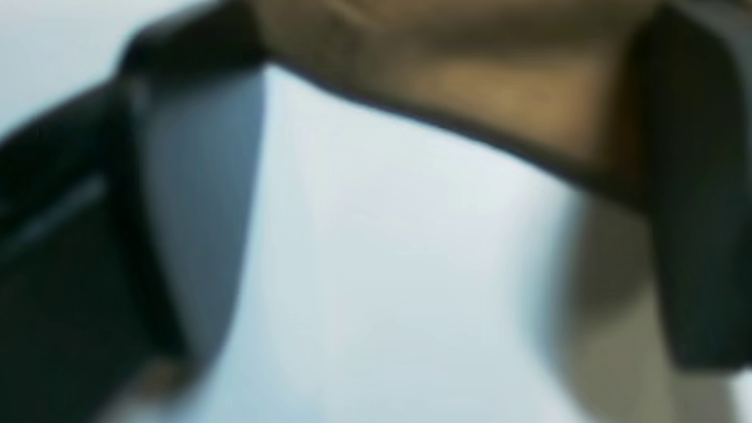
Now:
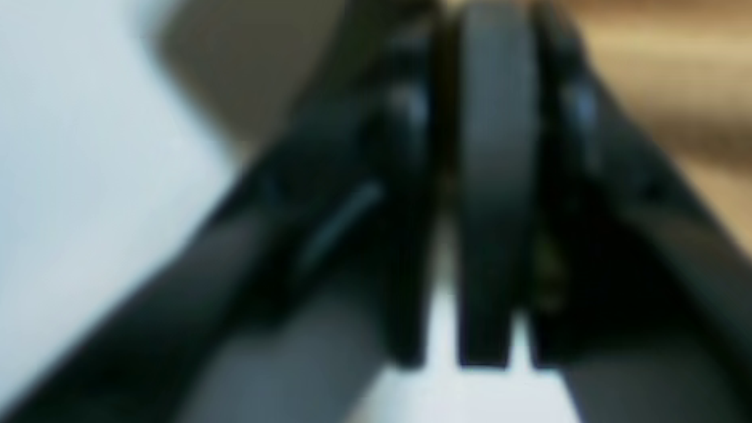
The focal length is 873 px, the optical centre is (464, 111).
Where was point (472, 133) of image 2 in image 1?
on the gripper
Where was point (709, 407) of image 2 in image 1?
on the gripper
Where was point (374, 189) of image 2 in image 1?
on the gripper
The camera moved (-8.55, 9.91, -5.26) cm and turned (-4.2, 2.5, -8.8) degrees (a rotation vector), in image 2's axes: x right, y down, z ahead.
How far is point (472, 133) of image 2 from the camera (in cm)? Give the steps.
In image 1: it moves with the camera, so can't triangulate
Depth by eye: about 9.9 cm
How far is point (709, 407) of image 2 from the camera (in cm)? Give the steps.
In image 1: it moves with the camera, so can't triangulate
Depth by eye: about 6.8 cm
